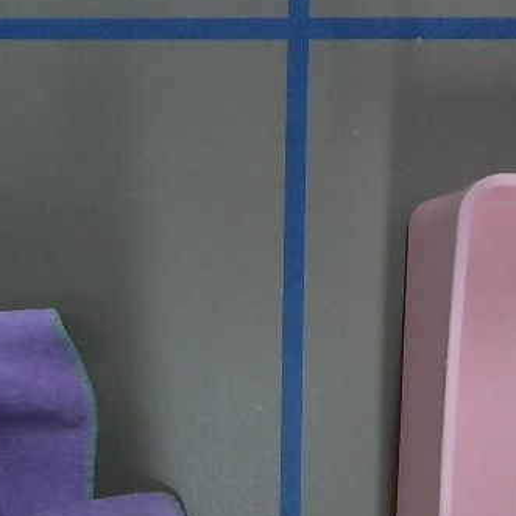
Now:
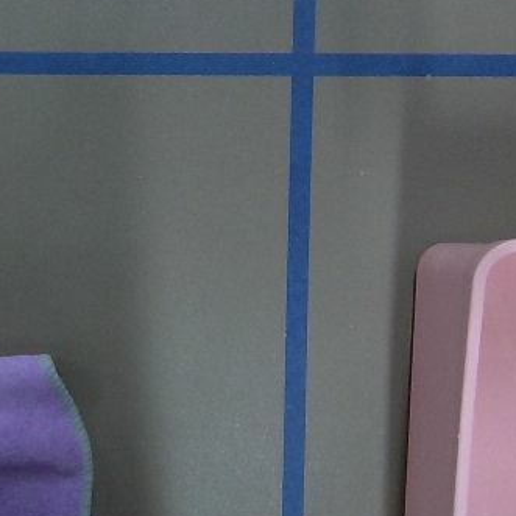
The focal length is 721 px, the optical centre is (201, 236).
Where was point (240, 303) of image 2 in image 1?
[239, 259]
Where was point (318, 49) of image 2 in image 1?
[313, 13]
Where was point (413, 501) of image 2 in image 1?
[406, 446]
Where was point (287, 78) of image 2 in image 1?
[283, 42]
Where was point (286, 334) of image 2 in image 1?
[283, 289]
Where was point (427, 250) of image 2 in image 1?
[419, 205]
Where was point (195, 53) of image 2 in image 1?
[195, 18]
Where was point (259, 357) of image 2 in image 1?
[257, 312]
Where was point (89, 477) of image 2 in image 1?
[94, 429]
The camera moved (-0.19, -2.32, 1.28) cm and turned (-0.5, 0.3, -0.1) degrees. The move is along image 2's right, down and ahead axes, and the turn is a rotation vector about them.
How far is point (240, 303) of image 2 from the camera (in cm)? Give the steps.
Same point in image 1: (239, 259)
Lens distortion: small
Without the rotation = (239, 259) rotated by (0.5, -0.3, 0.1) degrees = (235, 253)
Disparity in y = 253 − 303 = -50 px
Pixels from centre = 253 − 236 = 17 px
Depth = (focal length × move down − pixels from centre × move ahead) / disparity = (721 × (-2.32) − 17 × 1.28) / (-50) = (-1672.72 − 21.76) / (-50) = -1694.48 / (-50) = 33.9 cm
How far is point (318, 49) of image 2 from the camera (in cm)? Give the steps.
Same point in image 1: (313, 13)
Lens distortion: small
Without the rotation = (313, 13) rotated by (0.5, -0.3, 0.1) degrees = (310, 6)
Disparity in y = 6 − 49 = -43 px
Pixels from centre = 6 − 236 = -230 px
Depth = (focal length × move down − pixels from centre × move ahead) / disparity = (721 × (-2.32) − (-230) × 1.28) / (-43) = (-1672.72 − (-294.4)) / (-43) = -1378.32 / (-43) = 32.1 cm
